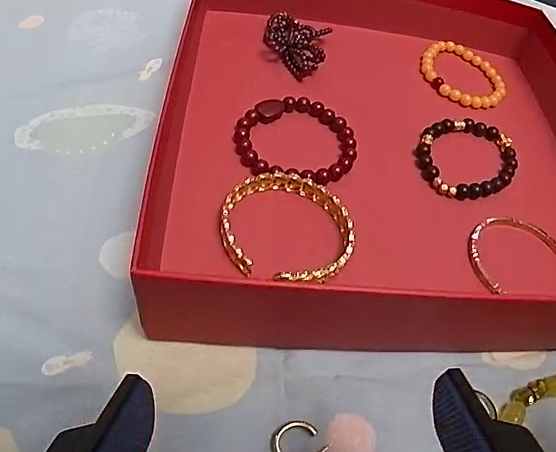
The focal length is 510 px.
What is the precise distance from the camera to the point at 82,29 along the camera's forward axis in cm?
30.0

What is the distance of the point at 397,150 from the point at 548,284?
107mm

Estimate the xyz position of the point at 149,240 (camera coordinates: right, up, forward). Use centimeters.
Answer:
(-4.5, -0.5, 17.3)

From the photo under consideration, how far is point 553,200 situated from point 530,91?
0.345ft

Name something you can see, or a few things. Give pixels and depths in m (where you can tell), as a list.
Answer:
- hoop earring (291, 442)
- red tray (397, 323): 0.172 m
- gold cuff (287, 238): 0.222 m
- thin gold bangle (521, 255)

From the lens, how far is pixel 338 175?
0.802 feet

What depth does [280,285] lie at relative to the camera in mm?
151

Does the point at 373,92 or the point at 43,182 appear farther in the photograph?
the point at 373,92

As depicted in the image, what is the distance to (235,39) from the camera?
0.31 meters

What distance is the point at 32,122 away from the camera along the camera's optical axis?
245 mm

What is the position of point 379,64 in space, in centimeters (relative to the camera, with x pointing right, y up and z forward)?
(6.6, 10.5, 31.3)

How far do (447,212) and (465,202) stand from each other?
0.58 inches

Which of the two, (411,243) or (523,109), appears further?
(523,109)

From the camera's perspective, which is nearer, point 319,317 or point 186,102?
point 319,317

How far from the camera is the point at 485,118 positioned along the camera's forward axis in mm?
297

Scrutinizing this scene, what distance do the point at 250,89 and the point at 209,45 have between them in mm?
49

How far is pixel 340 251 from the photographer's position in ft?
0.73

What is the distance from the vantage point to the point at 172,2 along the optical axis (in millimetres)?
330
